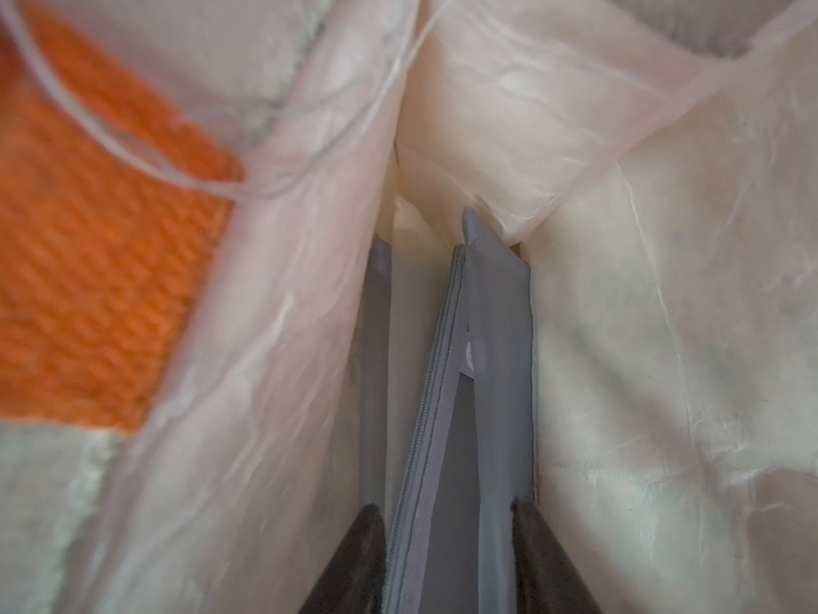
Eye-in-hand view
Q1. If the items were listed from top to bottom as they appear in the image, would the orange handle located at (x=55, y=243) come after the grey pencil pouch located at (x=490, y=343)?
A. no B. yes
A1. A

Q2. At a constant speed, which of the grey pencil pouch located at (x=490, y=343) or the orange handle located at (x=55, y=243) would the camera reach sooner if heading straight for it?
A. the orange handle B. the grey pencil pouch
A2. A

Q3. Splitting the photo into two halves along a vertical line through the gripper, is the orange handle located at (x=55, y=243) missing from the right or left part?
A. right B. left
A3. A

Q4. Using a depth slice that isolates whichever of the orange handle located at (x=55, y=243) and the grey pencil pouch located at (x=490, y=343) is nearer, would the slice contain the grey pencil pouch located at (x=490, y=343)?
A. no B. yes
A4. A

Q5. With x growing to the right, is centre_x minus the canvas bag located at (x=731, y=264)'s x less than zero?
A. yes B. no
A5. A

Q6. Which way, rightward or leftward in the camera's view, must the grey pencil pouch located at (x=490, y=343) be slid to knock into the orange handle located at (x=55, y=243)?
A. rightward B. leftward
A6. B

